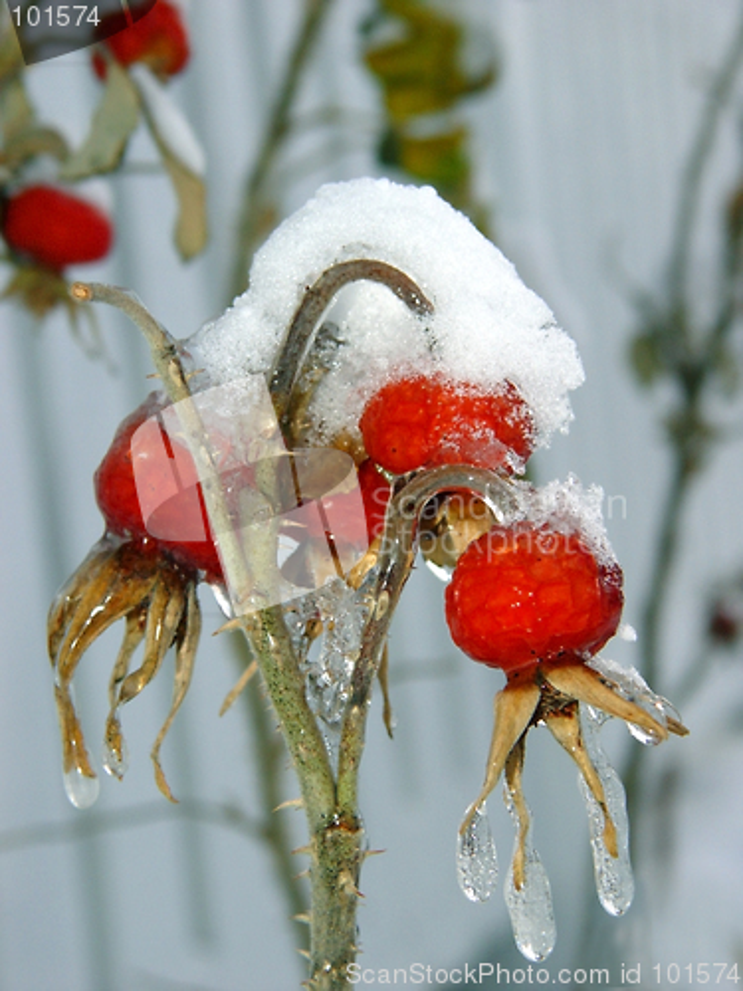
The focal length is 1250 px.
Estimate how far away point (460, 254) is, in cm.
16.4
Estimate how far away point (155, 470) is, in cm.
15.6
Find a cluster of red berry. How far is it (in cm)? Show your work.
Pixel: (409, 435)
Edges: (115, 439), (619, 573)
Span in the image = sqrt((619 - 115)^2 + (573 - 439)^2) = 522 px
Actual span ≈ 6.2 cm
Distance = focal length * actual span / span in the image = 1250 * 6.2 / 522 = 14.8 cm
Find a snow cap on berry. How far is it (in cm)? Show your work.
Pixel: (379, 322)
Edges: (252, 278), (573, 345)
Span in the image = sqrt((573 - 252)^2 + (345 - 278)^2) = 328 px
Actual span ≈ 4.2 cm
Distance = focal length * actual span / span in the image = 1250 * 4.2 / 328 = 16.0 cm
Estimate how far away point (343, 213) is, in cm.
16.7
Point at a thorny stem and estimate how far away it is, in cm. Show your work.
Pixel: (238, 575)
Edges: (119, 290), (339, 986)
Span in the image = sqrt((339 - 119)^2 + (986 - 290)^2) = 730 px
Actual span ≈ 8.4 cm
Distance = focal length * actual span / span in the image = 1250 * 8.4 / 730 = 14.4 cm
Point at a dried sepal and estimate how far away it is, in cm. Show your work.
Pixel: (145, 625)
Edges: (84, 805), (141, 544)
Span in the image = sqrt((141 - 84)^2 + (805 - 544)^2) = 267 px
Actual span ≈ 3.4 cm
Distance = focal length * actual span / span in the image = 1250 * 3.4 / 267 = 15.9 cm
